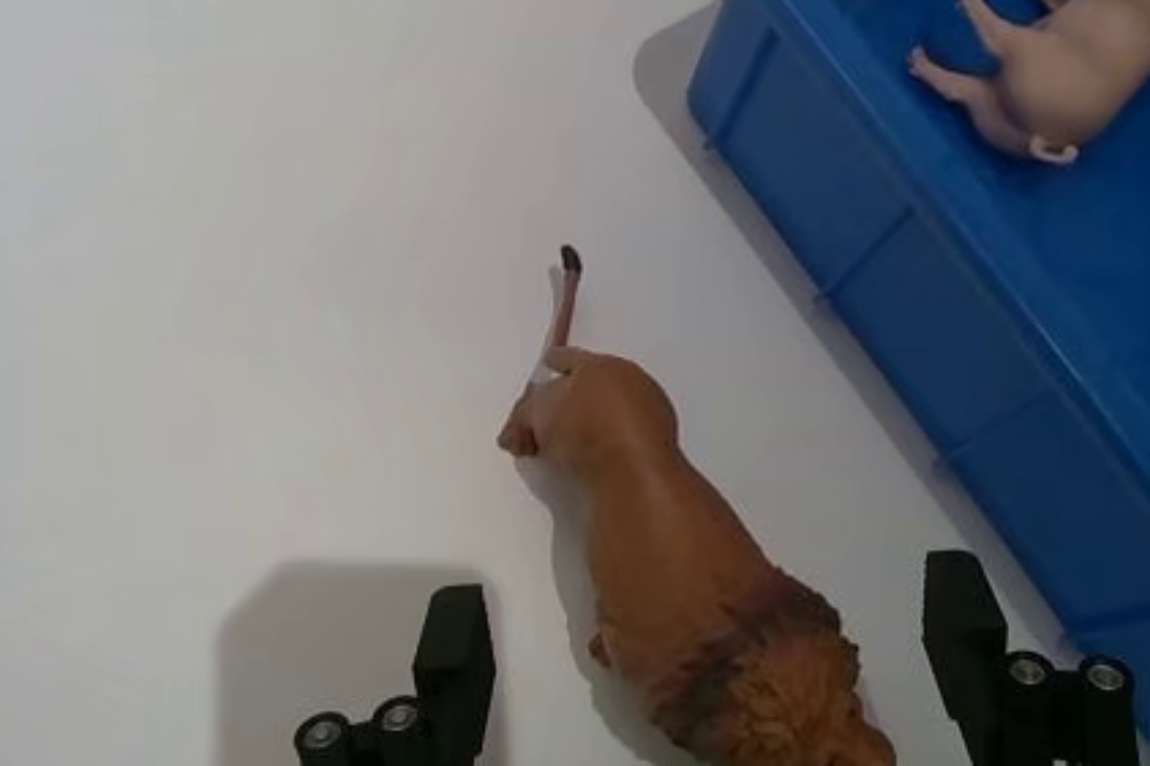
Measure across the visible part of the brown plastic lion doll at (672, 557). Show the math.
True span ≈ 3.1 cm
Edge pixels: (591, 617), (734, 513)
Span in the image = √((734 - 591)² + (617 - 513)²) = 177 px
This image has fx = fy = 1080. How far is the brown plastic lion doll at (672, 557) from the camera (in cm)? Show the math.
Distance from the camera = focal length · true span / span in the image = 1080 · 3.1 / 177 = 18.9 cm
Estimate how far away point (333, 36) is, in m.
0.255
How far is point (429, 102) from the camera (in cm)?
25.5
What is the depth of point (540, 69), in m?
0.267
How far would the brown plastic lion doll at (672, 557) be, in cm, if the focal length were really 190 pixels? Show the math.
Distance from the camera = focal length · true span / span in the image = 190 · 3.1 / 177 = 3.3 cm
